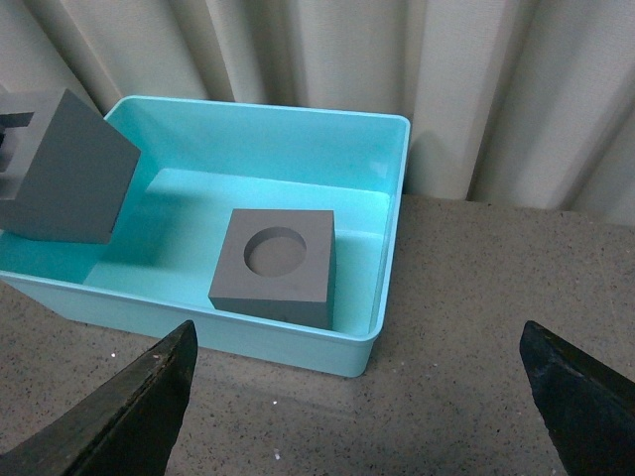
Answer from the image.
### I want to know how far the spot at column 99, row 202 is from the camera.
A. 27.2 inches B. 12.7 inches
B.

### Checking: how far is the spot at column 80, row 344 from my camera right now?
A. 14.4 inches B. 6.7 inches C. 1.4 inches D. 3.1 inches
A.

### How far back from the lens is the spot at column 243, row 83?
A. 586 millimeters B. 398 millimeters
B.

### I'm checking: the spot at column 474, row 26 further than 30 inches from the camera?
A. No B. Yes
A.

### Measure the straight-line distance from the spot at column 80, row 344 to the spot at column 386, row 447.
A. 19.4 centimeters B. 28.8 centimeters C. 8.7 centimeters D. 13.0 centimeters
B.

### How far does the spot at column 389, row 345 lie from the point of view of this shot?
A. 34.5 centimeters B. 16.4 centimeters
A.

